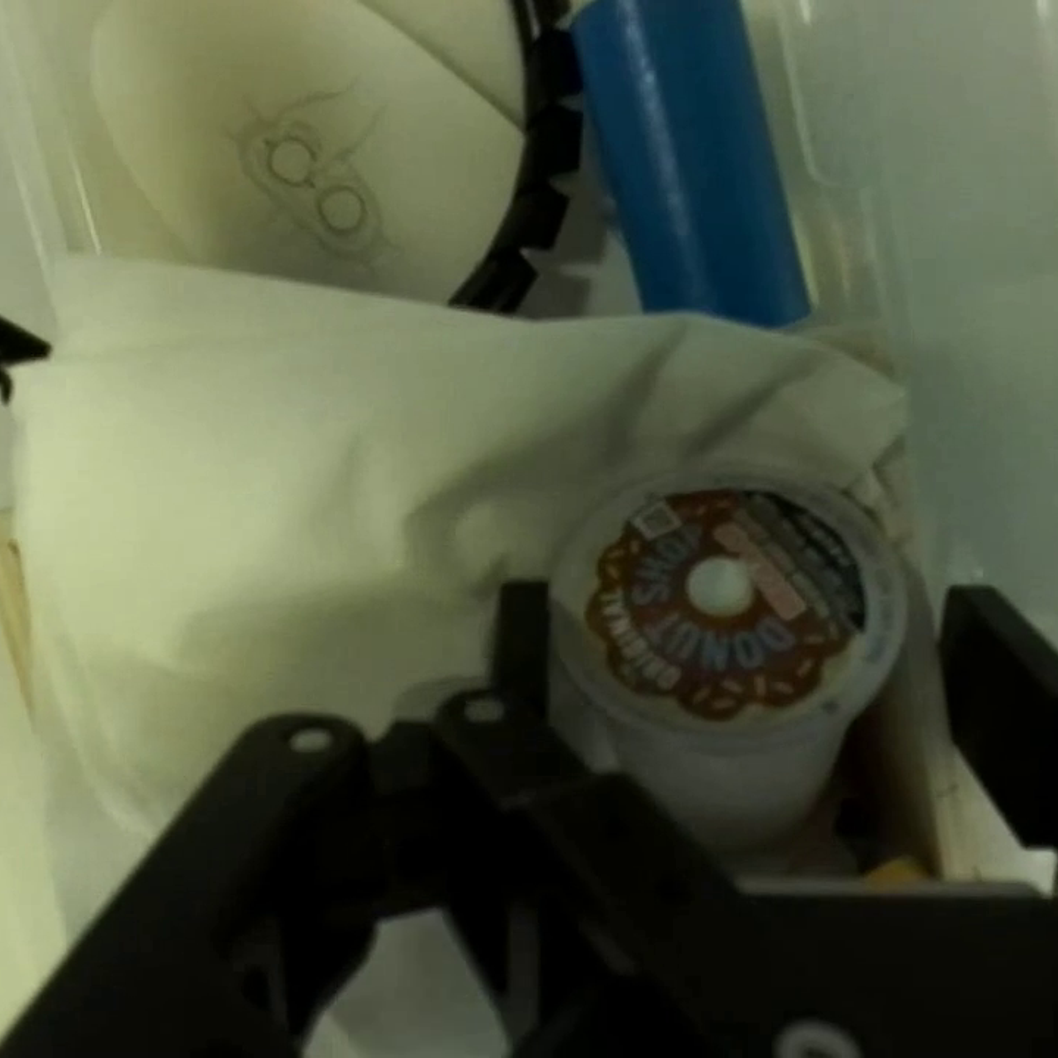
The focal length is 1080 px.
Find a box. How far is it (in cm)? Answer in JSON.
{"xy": [945, 822], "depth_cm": 15.8}
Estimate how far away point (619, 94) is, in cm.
18.4
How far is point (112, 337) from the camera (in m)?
0.14
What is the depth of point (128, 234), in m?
0.20
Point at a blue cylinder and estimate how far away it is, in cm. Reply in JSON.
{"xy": [689, 160], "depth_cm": 18.3}
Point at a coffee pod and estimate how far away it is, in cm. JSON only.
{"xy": [729, 632], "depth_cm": 14.6}
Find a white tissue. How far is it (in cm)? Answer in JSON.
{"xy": [259, 469], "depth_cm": 13.9}
